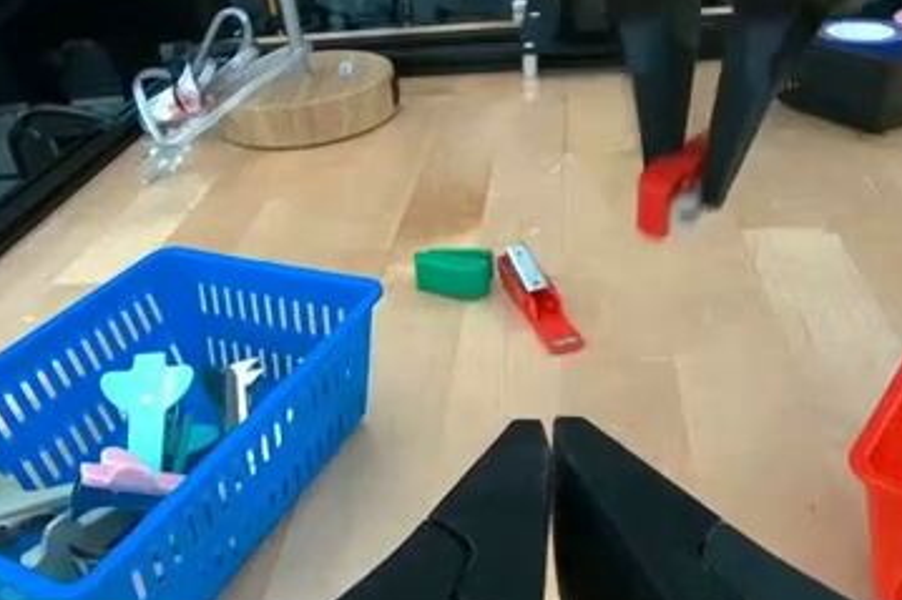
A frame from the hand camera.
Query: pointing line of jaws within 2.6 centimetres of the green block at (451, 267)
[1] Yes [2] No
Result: [2]
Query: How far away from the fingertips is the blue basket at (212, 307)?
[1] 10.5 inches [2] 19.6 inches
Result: [1]
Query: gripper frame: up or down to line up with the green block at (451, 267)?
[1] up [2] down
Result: [2]
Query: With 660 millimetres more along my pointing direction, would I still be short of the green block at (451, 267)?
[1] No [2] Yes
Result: [1]
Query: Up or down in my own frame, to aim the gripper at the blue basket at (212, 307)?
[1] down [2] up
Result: [1]
